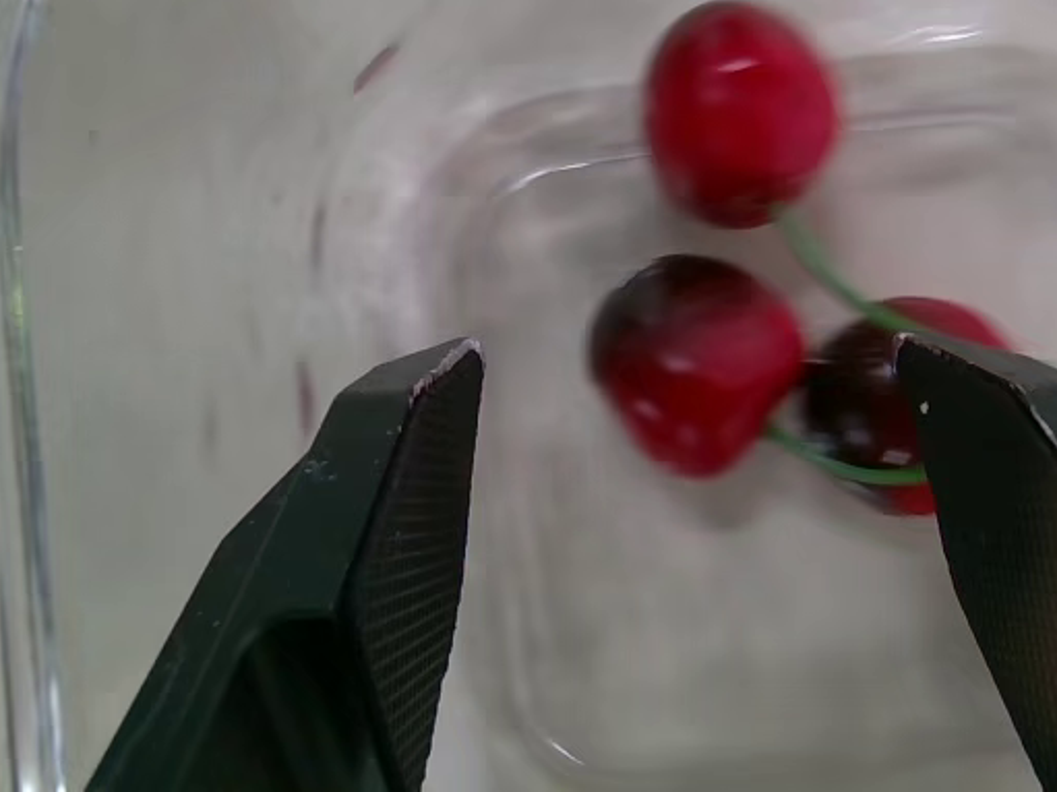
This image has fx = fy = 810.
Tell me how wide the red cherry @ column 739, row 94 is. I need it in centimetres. 2.9
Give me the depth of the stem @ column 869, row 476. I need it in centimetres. 11.0
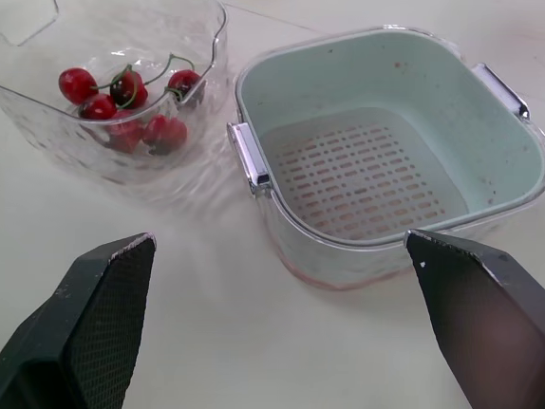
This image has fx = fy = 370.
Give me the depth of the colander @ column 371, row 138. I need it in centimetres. 29.0
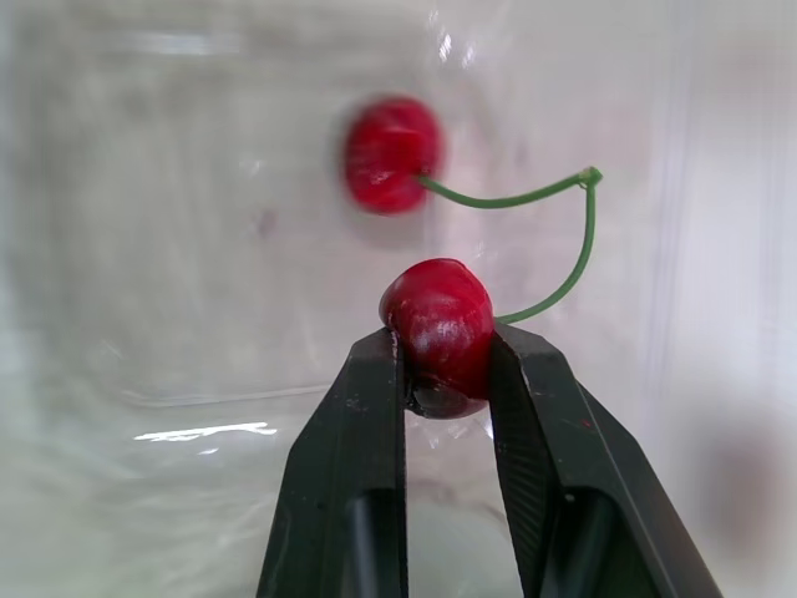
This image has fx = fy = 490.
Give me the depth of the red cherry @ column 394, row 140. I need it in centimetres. 13.9
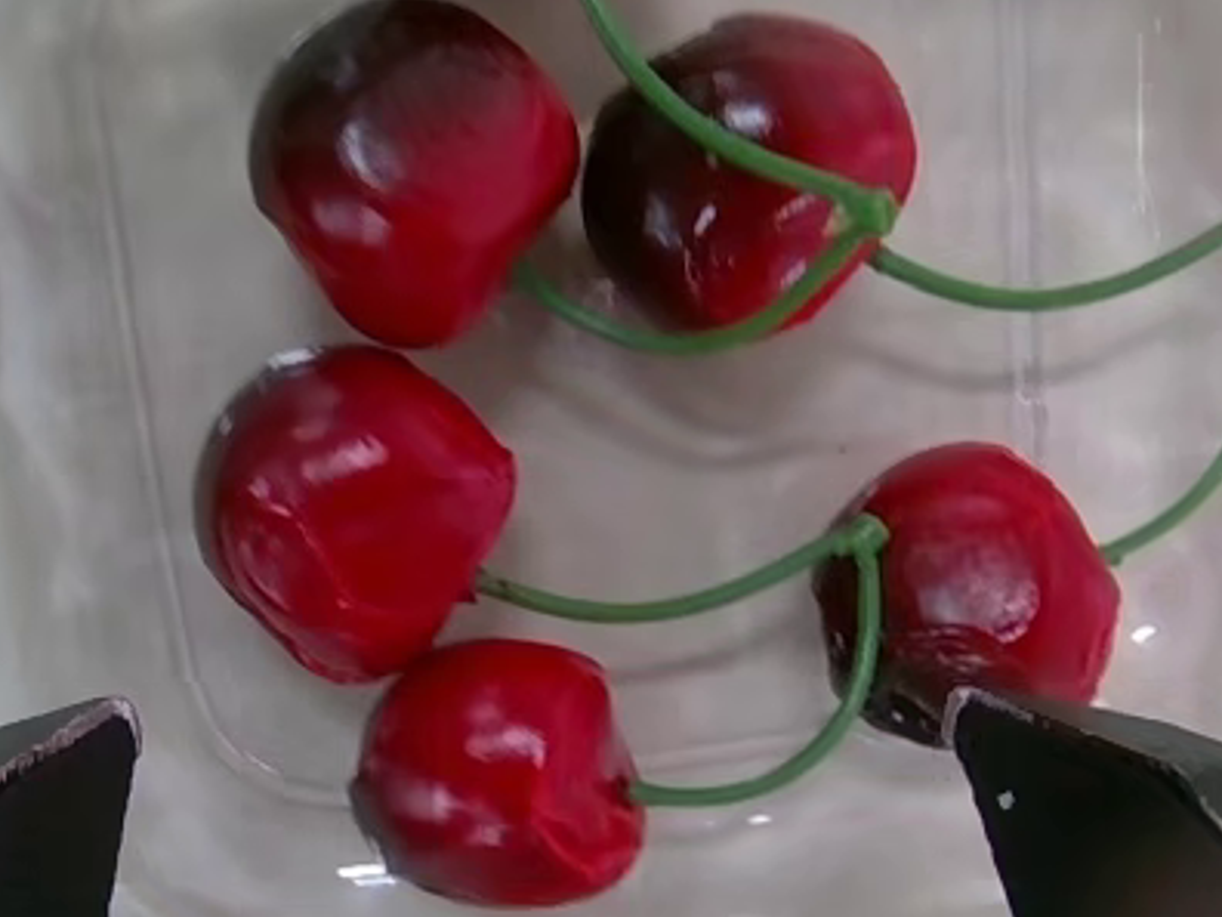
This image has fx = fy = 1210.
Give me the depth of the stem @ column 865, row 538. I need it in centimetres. 12.6
